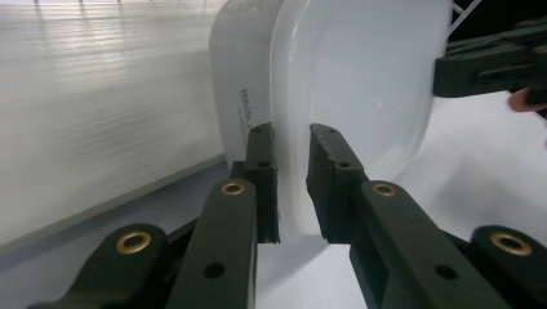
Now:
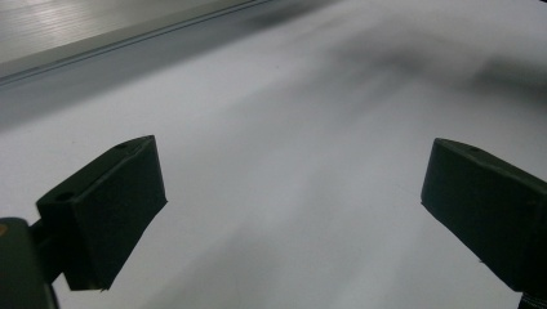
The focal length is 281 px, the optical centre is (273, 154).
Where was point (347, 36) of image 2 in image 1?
[424, 193]
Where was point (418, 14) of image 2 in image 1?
[486, 158]
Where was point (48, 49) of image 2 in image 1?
[29, 229]
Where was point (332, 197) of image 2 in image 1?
out of view
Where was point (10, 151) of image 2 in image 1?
out of view
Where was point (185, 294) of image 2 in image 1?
out of view
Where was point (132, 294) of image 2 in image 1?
out of view
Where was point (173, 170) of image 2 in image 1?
out of view
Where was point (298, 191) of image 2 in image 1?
out of view
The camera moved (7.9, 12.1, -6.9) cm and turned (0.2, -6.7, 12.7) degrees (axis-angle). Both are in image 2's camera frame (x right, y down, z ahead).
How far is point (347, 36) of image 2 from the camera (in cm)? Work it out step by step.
Same point in image 1: (424, 193)
Lens distortion: small
With the camera's turn undone = (424, 193) rotated by (-0.2, 6.7, -12.7) degrees = (475, 156)
Parallax in x = 475 - 347 = 128 px
Pixels from centre = 475 - 273 = 202 px
Depth = (focal length * move right - pixels from centre * move ahead) / parallax = (281 * 7.9 - 202 * (-6.9)) / 128 = (2219.9 - (-1393.8)) / 128 = 3613.7 / 128 = 28.2 cm
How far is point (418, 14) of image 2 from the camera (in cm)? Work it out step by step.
Same point in image 1: (486, 158)
Lens distortion: small
With the camera's turn undone = (486, 158) rotated by (-0.2, 6.7, -12.7) degrees = (538, 104)
Parallax in x = 538 - 418 = 120 px
Pixels from centre = 538 - 273 = 265 px
Depth = (focal length * move right - pixels from centre * move ahead) / parallax = (281 * 7.9 - 265 * (-6.9)) / 120 = (2219.9 - (-1828.5)) / 120 = 4048.4 / 120 = 33.7 cm
